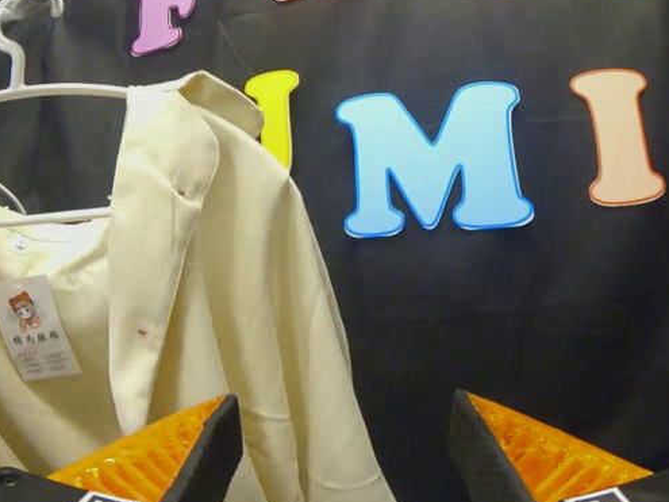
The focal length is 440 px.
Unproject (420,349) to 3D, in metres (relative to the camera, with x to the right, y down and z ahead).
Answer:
(0.170, 0.224, 0.822)

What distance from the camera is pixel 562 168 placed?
0.697m

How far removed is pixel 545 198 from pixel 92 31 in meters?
1.271

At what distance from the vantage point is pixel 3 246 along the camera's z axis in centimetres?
25.0

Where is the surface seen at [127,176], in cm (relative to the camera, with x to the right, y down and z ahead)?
(-11.9, -4.6, 22.3)

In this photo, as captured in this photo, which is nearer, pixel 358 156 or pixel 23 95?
pixel 23 95

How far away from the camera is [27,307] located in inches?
9.83

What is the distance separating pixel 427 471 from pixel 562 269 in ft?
2.042

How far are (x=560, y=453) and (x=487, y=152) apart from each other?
0.717 meters

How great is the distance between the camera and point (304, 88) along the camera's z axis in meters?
0.811

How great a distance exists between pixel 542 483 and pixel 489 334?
2.479 ft

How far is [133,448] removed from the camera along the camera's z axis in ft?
0.342

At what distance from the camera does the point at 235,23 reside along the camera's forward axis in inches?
33.02

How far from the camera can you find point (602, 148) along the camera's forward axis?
668mm

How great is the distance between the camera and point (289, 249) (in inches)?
11.35

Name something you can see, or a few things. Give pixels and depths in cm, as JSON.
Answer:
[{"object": "paper tag", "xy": [34, 328], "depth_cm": 25.2}]

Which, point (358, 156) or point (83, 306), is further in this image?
point (358, 156)
